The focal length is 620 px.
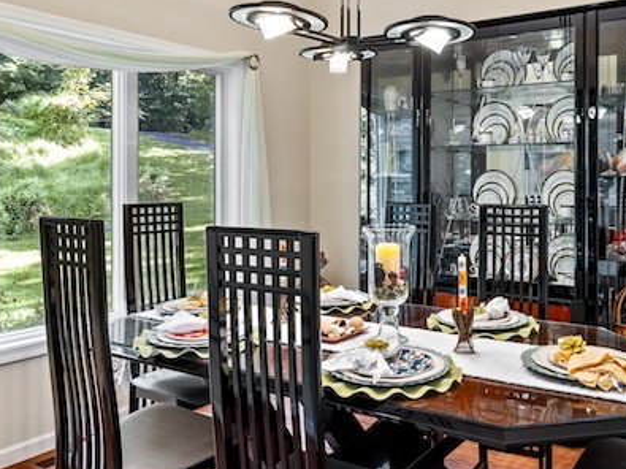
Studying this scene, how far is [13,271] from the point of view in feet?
10.2

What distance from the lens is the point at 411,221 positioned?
11.3ft

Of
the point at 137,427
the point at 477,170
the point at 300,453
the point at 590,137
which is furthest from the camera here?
the point at 477,170

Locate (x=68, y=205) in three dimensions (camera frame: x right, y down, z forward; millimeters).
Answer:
(-1170, -158, 3243)

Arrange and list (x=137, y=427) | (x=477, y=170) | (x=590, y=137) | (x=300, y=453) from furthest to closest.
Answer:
(x=477, y=170) > (x=590, y=137) > (x=137, y=427) > (x=300, y=453)

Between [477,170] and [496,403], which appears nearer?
[496,403]

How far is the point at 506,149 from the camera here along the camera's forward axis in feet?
10.6

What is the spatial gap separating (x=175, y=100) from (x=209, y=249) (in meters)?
2.43

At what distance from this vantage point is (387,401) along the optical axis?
4.94 ft

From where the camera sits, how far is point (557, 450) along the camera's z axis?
2818 millimetres

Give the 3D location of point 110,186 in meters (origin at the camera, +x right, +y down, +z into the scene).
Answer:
(-1.03, -0.27, 3.41)

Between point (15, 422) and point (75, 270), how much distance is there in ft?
5.22

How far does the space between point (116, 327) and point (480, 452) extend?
155cm

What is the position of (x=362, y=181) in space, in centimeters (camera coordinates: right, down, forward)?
(32, -33, 377)

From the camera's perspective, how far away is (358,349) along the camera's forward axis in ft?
5.93

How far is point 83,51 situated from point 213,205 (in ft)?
4.16

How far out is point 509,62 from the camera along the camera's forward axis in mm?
3171

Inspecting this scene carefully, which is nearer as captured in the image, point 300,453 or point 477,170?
point 300,453

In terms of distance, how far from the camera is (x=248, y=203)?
374cm

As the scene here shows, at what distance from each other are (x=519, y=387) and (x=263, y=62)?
2.96 metres

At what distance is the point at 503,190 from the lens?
3.25m

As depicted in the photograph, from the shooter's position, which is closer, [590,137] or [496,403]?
[496,403]

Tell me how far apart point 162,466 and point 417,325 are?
3.10 feet
